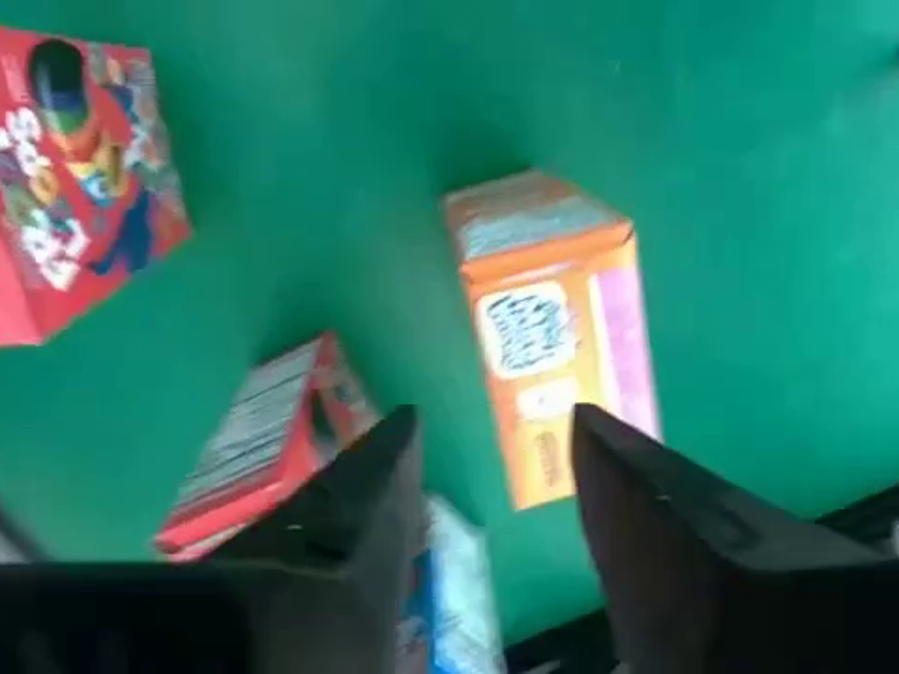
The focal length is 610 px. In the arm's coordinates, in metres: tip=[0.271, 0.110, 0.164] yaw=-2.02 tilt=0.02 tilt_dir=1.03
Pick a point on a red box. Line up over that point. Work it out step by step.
Red box: at (19, 208)
Spot straight below the gripper: (501, 348)
Error right in the picture ≈ -0.115 m
Error up in the picture ≈ 0.033 m
Picture right, in the arm's axes = (cos(yaw), sin(yaw)) = (cos(-2.02), sin(-2.02)) = (-0.434, -0.901)
Picture up, in the arm's axes = (-sin(yaw), cos(yaw)) = (0.901, -0.434)
Move = error right × picture right + error up × picture up = -0.115 × (-0.434, -0.901) + 0.033 × (0.901, -0.434) = (0.080, 0.089) m
Target = tip + move = (0.271, 0.110) + (0.080, 0.089) = (0.351, 0.199) m
Length of the move = √(0.080² + 0.089²) = 0.120 m
Already lined up (within 0.02 m)? 0.120 ≥ 0.02, so no
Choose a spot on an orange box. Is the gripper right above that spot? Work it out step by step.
Orange box: at (544, 244)
Spot straight below the gripper: (501, 348)
Error right in the picture ≈ 0.010 m
Error up in the picture ≈ 0.026 m
Picture right, in the arm's axes = (cos(yaw), sin(yaw)) = (cos(-2.02), sin(-2.02)) = (-0.434, -0.901)
Picture up, in the arm's axes = (-sin(yaw), cos(yaw)) = (0.901, -0.434)
Move = error right × picture right + error up × picture up = 0.010 × (-0.434, -0.901) + 0.026 × (0.901, -0.434) = (0.019, -0.020) m
Target = tip + move = (0.271, 0.110) + (0.019, -0.020) = (0.290, 0.090) m
Length of the move = √(0.019² + (-0.020)²) = 0.028 m
Lined up (within 0.02 m)? 0.028 ≥ 0.02, so no
